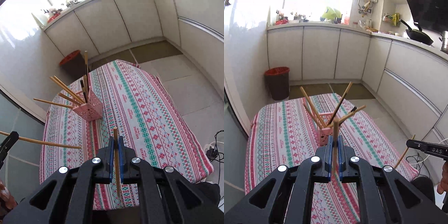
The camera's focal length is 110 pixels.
Q1. Camera distance of the pink basket at (90,110) (inches)? A rough figure will do. Tell me briefly.
A1. About 14 in.

Q2. In this picture, how far from the camera is the point at (81,136) (inches)? A rough figure will do. Tell me briefly.
A2. About 15 in from the camera.

Q3. hey which is further back, the point at (41,166) or the point at (145,65)
Tell me briefly.
A3. The more distant is the point at (145,65).

